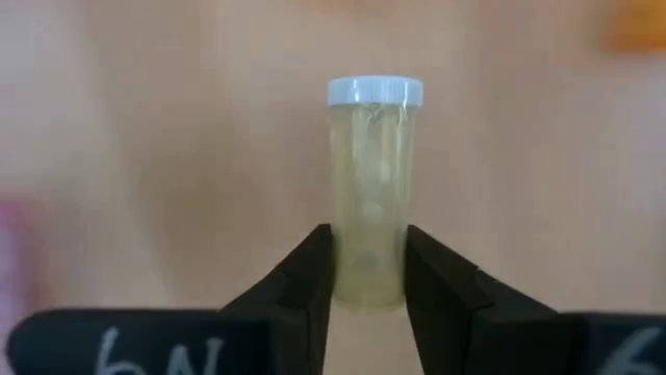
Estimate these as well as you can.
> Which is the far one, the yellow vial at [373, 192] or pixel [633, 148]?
Looks like pixel [633, 148].
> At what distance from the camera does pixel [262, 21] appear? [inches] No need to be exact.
Approximately 5 in.
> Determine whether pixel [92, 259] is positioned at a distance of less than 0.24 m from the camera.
yes
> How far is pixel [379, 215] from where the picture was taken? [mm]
Pixel [379, 215] sits about 94 mm away.
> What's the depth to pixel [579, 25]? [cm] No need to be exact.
That's 15 cm.
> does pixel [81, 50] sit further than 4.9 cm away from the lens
yes
